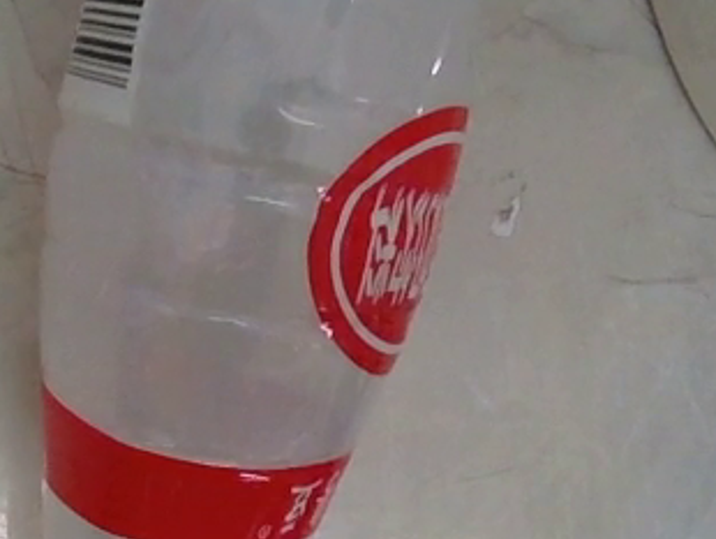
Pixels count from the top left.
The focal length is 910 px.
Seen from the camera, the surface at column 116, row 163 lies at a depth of 106 mm.
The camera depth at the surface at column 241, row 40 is 102 mm.
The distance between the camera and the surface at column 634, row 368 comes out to 212 mm.
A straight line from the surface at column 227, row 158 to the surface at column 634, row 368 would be 137 mm long.
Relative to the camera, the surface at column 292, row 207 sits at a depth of 105 mm.
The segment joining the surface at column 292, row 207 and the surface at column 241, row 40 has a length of 20 mm.
